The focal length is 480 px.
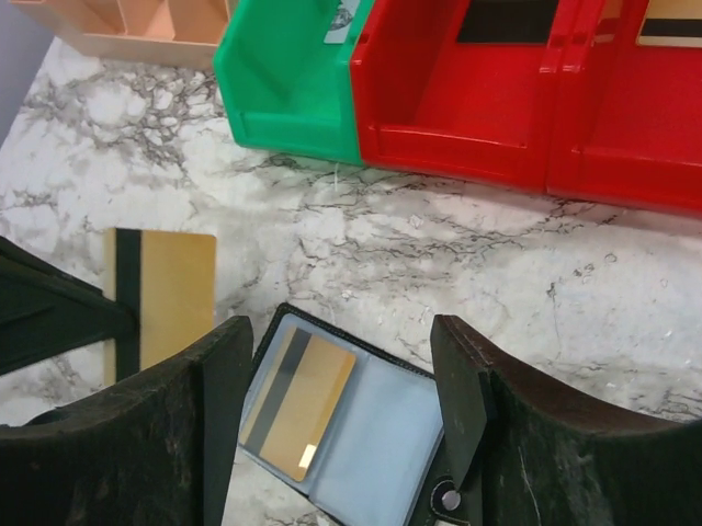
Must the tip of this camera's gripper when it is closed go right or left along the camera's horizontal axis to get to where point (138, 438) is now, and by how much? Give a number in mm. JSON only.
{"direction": "left", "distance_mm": 30}

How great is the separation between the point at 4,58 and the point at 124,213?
377mm

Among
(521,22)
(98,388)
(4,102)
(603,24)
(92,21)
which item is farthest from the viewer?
(4,102)

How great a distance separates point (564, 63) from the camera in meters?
0.219

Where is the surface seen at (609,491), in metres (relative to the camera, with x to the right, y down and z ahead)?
(0.029, 0.026, 0.052)

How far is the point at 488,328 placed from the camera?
10.93 inches

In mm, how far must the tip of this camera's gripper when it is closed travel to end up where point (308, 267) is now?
203

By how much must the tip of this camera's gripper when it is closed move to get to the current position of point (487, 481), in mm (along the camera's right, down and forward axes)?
(29, 23, -60)

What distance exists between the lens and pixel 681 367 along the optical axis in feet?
0.749

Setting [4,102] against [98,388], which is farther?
[4,102]

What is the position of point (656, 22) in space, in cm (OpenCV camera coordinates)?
(18.6, -14.6, 28.2)

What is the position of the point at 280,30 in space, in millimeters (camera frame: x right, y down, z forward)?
(-56, -185, 378)

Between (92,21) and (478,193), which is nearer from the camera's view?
(478,193)

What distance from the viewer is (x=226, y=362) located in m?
0.119

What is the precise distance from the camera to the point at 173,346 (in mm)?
249

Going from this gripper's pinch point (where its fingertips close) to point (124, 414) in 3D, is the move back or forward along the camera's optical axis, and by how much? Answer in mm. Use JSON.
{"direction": "back", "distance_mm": 76}

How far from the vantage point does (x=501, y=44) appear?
12.88 inches

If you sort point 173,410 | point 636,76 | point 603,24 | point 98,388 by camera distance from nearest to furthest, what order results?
point 173,410
point 603,24
point 636,76
point 98,388

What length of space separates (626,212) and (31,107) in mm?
705

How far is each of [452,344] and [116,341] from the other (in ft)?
0.631

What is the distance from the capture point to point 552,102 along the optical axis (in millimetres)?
228

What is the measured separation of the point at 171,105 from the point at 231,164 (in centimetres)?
12.7

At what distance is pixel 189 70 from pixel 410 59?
0.276 m

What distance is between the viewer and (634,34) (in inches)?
11.16

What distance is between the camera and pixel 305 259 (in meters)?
0.354

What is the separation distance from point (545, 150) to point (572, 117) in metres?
0.021

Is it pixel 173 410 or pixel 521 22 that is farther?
pixel 521 22
